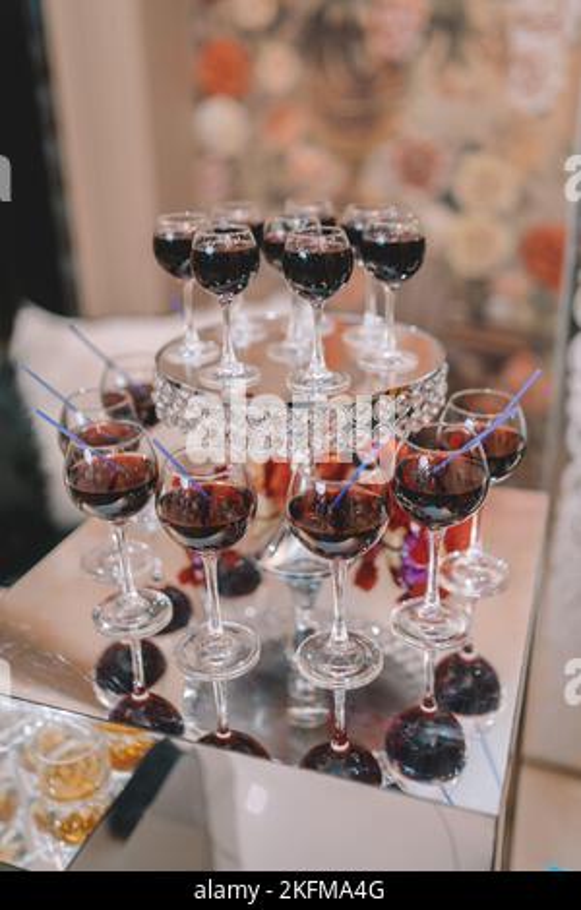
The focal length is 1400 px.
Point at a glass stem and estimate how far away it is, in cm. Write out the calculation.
Location: (339, 606)
Edges: (339, 560), (339, 649)
Apparent size = 649 − 560 = 89 px
Physical size ≈ 6.8 cm
Depth = focal length × physical size / apparent size = 1400 × 6.8 / 89 = 107.0 cm
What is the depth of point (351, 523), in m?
0.990
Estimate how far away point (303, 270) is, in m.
1.094
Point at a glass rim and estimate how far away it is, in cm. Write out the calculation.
Location: (440, 426)
Edges: (397, 442), (475, 438)
Apparent size = √((475 − 397)² + (442 − 438)²) = 78 px
Physical size ≈ 5.8 cm
Depth = focal length × physical size / apparent size = 1400 × 5.8 / 78 = 104.1 cm
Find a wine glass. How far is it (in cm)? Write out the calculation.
Location: (436, 508)
Edges: (428, 647), (444, 424)
Apparent size = √((444 − 428)² + (647 − 424)²) = 224 px
Physical size ≈ 16.3 cm
Depth = focal length × physical size / apparent size = 1400 × 16.3 / 224 = 101.9 cm
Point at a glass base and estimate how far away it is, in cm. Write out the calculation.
Location: (217, 653)
Edges: (177, 659), (258, 645)
Apparent size = √((258 − 177)² + (659 − 645)²) = 82 px
Physical size ≈ 6.3 cm
Depth = focal length × physical size / apparent size = 1400 × 6.3 / 82 = 107.6 cm
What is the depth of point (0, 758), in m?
1.174
